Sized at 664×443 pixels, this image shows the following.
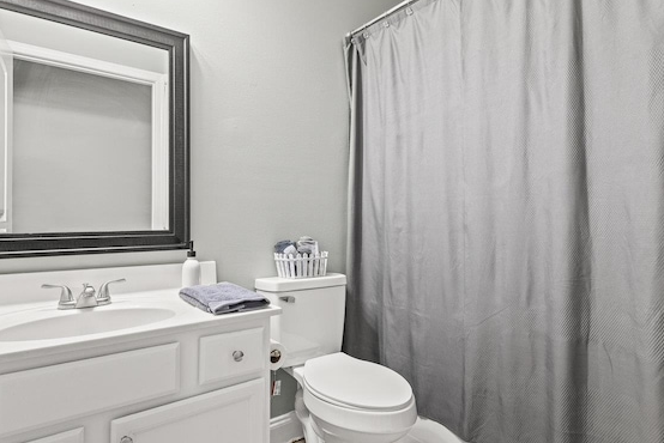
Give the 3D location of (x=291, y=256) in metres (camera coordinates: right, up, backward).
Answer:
(-0.19, -0.16, -1.79)

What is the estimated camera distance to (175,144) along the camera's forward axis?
5.15 ft

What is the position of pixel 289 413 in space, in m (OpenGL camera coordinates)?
(-0.21, -0.96, -1.96)

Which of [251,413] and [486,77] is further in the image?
[486,77]

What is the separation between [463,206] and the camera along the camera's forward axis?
164cm

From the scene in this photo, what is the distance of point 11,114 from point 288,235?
1.16m

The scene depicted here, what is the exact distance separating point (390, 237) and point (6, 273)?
1.52 metres

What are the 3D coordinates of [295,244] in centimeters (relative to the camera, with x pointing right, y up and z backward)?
(-18, -11, -187)

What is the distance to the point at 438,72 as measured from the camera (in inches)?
68.7

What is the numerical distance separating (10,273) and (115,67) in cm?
82

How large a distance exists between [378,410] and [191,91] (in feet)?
4.64

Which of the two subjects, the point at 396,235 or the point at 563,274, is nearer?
the point at 563,274

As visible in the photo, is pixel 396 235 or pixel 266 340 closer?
pixel 266 340

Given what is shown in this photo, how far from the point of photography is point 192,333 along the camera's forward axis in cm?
113

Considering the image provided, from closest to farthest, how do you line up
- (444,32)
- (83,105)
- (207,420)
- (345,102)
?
(207,420) < (83,105) < (444,32) < (345,102)

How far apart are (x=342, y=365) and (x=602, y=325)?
3.06 feet

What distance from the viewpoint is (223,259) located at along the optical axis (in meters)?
1.73

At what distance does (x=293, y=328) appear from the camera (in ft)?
5.72

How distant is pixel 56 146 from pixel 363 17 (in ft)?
5.65

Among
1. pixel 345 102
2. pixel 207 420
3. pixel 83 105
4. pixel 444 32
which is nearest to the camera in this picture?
pixel 207 420

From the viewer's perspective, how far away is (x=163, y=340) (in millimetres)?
1080

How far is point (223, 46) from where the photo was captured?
1.72 m

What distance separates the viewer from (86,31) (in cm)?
140
